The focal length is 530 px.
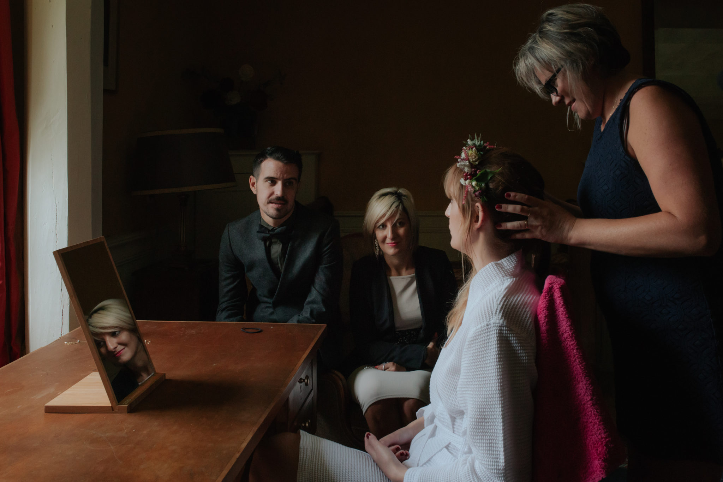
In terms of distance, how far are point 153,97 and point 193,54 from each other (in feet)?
2.36

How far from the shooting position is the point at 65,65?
168 cm

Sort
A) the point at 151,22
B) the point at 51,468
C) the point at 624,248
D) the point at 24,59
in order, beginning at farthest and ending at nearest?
the point at 151,22
the point at 24,59
the point at 624,248
the point at 51,468

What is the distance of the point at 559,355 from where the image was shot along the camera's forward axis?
934 millimetres

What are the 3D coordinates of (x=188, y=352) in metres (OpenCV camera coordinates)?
(-0.44, 0.28, 1.34)

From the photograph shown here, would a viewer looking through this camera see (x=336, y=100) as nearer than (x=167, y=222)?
No

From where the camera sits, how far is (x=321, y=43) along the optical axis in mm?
3570

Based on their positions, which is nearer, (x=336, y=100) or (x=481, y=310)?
(x=481, y=310)

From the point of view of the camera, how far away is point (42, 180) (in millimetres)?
1694

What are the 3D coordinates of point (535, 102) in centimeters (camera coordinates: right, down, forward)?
(118, -94, 358)

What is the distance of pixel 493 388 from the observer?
36.2 inches

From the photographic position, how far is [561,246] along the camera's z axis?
313cm

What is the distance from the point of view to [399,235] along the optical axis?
2.24 m

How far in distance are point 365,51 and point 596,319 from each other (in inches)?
90.1

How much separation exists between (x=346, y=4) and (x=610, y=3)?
1.75m

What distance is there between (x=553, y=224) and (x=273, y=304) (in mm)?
1351

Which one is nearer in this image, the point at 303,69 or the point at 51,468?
the point at 51,468

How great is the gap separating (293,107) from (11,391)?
2.81m

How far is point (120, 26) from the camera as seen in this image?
7.73ft

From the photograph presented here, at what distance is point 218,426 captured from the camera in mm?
946

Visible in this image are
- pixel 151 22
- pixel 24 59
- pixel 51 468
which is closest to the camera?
pixel 51 468

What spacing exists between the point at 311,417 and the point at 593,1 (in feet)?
10.7

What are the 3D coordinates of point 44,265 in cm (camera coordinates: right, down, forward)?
(-102, 8, 171)
